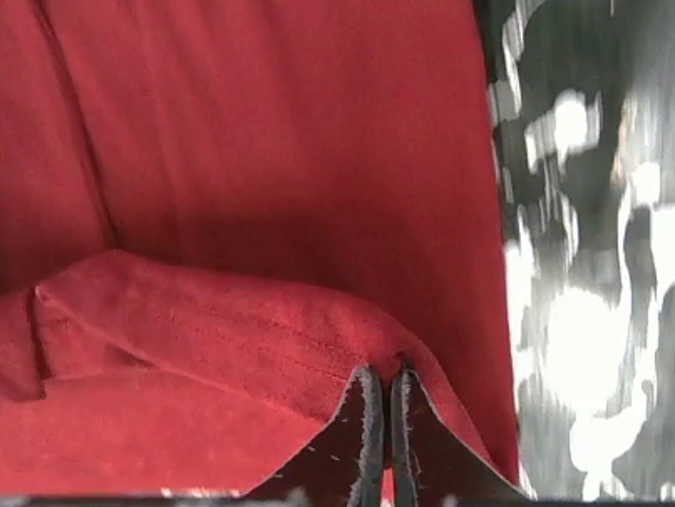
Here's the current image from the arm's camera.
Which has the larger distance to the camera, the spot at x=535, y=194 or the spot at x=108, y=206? Ranking the spot at x=535, y=194 and the spot at x=108, y=206 by depth, the farther comes out as the spot at x=108, y=206.
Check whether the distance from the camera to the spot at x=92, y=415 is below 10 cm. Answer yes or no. No
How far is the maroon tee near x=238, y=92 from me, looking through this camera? The maroon tee near x=238, y=92 has a depth from the camera of 21.1 cm.
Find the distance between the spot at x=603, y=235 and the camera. Measured from the camera, the spot at x=603, y=235 is 20.0 cm away.
